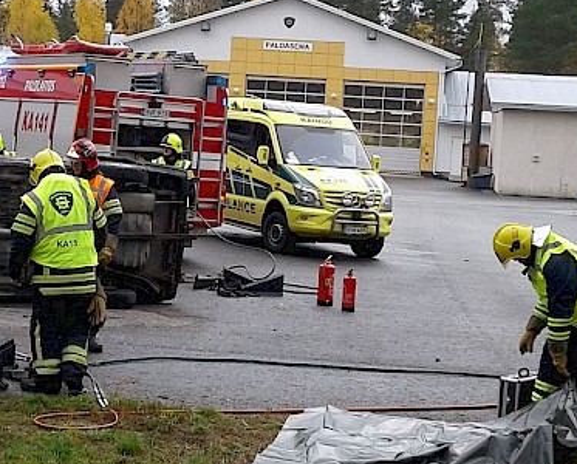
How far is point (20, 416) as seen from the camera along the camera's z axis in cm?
780

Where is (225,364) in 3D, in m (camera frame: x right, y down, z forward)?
(-0.54, 1.14, 10.33)

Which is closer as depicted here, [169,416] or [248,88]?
[169,416]

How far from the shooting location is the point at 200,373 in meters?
9.90

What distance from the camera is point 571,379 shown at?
776 cm

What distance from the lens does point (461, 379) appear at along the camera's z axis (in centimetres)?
1037

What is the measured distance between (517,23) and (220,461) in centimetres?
7254

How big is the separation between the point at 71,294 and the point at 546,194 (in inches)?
1639

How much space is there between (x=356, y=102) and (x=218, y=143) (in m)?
37.3

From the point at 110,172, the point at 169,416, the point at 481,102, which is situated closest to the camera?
the point at 169,416

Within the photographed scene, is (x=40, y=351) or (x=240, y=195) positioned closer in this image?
(x=40, y=351)

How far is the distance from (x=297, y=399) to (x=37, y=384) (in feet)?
6.40

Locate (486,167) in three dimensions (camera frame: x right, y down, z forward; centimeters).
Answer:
(934, -303, 5746)

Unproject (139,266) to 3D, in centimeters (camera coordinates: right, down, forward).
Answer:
(-158, 37, 1281)

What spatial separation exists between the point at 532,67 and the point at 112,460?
6963 centimetres

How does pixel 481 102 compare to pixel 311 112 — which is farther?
pixel 481 102

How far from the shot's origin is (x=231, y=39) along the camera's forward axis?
176 ft

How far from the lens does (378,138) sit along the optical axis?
55.2m

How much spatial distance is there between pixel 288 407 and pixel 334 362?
205 cm

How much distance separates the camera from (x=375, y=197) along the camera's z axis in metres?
18.9

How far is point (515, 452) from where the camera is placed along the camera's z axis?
711cm

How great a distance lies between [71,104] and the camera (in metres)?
16.4

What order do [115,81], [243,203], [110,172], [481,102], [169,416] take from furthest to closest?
[481,102] → [243,203] → [115,81] → [110,172] → [169,416]
